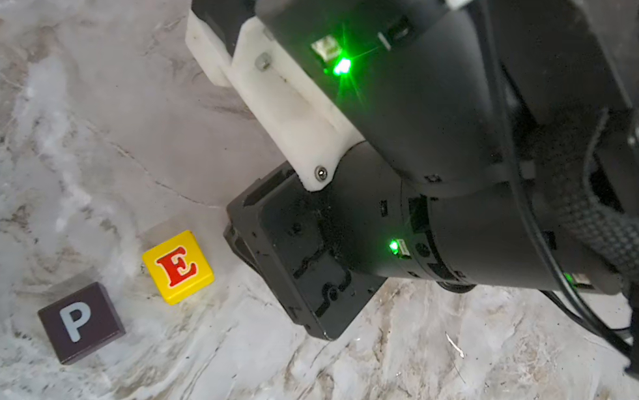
Given 5 inches, is point (x=282, y=203) nearer the camera than that? Return JSON. Answer: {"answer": false}
I want to know how far point (x=448, y=357) is from the camera. Give it in inches. Return JSON. Answer: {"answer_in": 11.1}
What's the camera's distance to point (x=204, y=267), in inches? Return JSON. Answer: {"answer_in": 10.1}
Looking at this photo, what's the depth of point (x=43, y=27), in inches? Return JSON. Answer: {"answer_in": 11.9}
What is the distance between point (x=43, y=27) and point (x=204, y=267), measured point to point, in inches? Return JSON. Answer: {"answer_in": 7.2}
Distance of point (x=488, y=350) from the lens, in inches? Return JSON. Answer: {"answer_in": 11.4}
Work out how far point (x=309, y=345) is from the camera's viewpoint. Give it in inches. Return JSON. Answer: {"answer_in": 10.7}
